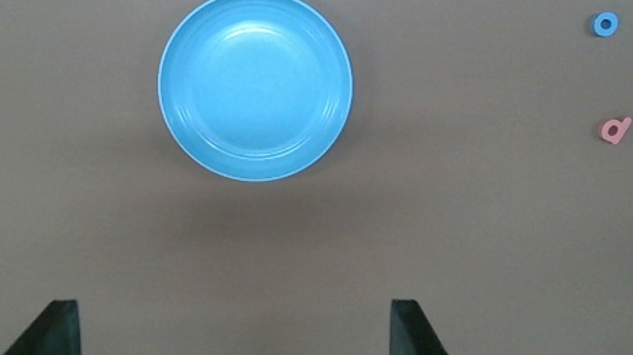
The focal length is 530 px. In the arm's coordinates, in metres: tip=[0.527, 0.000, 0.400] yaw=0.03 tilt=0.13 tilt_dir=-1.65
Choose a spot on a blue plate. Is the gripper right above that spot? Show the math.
Blue plate: at (255, 85)
Going straight down, the gripper lands at: (265, 91)
Offset right in the image ~ -0.011 m
Offset up in the image ~ 0.006 m
Image right, in the arm's axes = (cos(yaw), sin(yaw)) = (cos(0.03), sin(0.03)) = (1.000, 0.030)
Image up, in the arm's axes = (-sin(yaw), cos(yaw)) = (-0.030, 1.000)
Move = offset right * image right + offset up * image up = -0.011 * (1.000, 0.030) + 0.006 * (-0.030, 1.000) = (-0.011, 0.006) m
Target = tip + move = (0.527, 0.000) + (-0.011, 0.006) = (0.516, 0.006) m
Length of the move = sqrt((-0.011)**2 + 0.006**2) = 0.013 m
Lined up (within 0.02 m)? 0.013 < 0.02, so yes
